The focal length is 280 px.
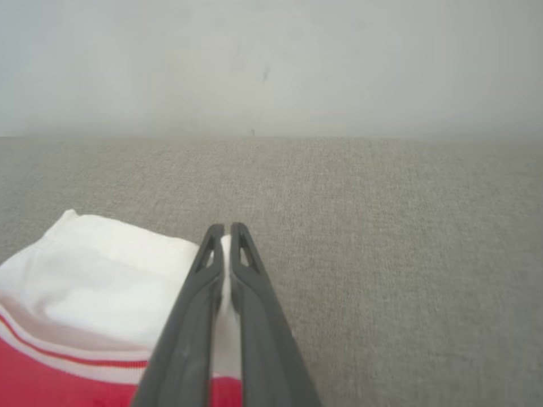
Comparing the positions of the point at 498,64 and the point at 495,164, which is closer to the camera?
the point at 495,164

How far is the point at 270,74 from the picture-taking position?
34.7cm

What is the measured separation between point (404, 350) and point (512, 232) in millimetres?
84

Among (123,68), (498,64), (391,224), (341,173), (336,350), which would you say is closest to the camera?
(336,350)

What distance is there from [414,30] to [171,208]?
0.295 meters

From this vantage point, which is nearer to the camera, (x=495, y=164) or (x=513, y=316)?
(x=513, y=316)

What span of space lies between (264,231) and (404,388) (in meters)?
0.088

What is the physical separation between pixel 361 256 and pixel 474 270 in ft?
0.155

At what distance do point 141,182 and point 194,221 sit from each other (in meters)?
0.059

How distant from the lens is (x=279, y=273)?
0.129 m

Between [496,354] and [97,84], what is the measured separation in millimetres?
503

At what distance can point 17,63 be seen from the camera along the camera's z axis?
0.383 meters

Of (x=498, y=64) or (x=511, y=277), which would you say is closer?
(x=511, y=277)

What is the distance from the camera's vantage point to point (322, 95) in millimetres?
355

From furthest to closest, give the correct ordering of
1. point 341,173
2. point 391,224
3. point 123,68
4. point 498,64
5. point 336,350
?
point 123,68, point 498,64, point 341,173, point 391,224, point 336,350

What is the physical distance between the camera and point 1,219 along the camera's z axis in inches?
6.48

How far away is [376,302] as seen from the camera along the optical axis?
119 mm

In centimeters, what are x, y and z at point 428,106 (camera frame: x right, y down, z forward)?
(17.8, -11.0, 34.3)

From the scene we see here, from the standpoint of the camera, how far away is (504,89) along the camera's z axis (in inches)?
12.45

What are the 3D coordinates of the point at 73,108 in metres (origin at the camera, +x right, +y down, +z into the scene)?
(-0.326, -0.158, 0.426)

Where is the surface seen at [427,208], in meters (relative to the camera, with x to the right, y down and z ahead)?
(0.081, 0.003, 0.154)

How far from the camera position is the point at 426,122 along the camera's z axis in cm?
35.6

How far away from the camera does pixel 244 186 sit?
0.175 m
